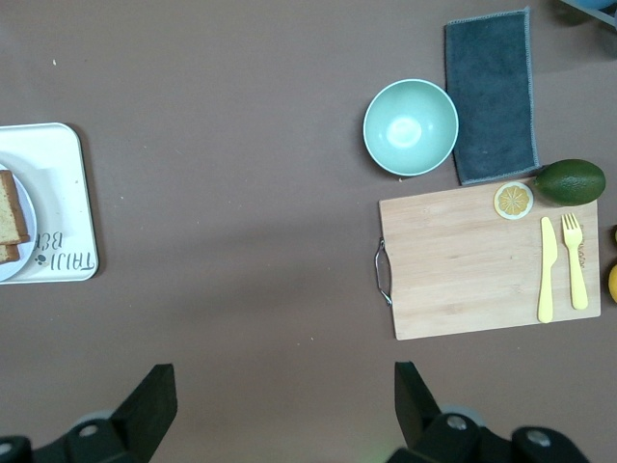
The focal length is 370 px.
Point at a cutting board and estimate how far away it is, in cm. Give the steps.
Location: (466, 264)
Edge pixels: (390, 268), (597, 244)
Size in pixels = √((597 − 390)² + (268 − 244)²) = 208 px
True size ≈ 32.2 cm
Distance from the camera = focal length × true size ÷ size in pixels = 370 × 32.2 ÷ 208 = 57.3 cm
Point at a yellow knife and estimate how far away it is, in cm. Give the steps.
Location: (549, 241)
Edge pixels: (546, 322), (549, 220)
Size in pixels = √((549 − 546)² + (322 − 220)²) = 102 px
True size ≈ 16.5 cm
Distance from the camera = focal length × true size ÷ size in pixels = 370 × 16.5 ÷ 102 = 59.9 cm
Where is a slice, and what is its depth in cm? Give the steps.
Location: (13, 231)
Edge pixels: (14, 183), (14, 243)
Size in pixels = 243 − 183 = 60 px
True size ≈ 9.8 cm
Distance from the camera = focal length × true size ÷ size in pixels = 370 × 9.8 ÷ 60 = 60.4 cm
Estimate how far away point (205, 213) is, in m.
0.613
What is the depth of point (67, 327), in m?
0.664
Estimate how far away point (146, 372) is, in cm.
66.9
